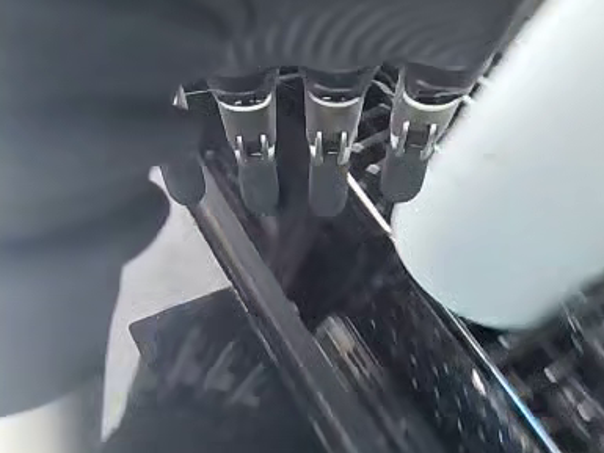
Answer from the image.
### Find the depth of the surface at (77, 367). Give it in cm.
6

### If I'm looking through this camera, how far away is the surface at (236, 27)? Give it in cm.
6

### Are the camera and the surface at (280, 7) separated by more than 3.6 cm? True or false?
true

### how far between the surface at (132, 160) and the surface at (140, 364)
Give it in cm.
11

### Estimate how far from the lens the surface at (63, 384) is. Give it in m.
0.06

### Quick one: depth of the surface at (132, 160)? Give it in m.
0.06

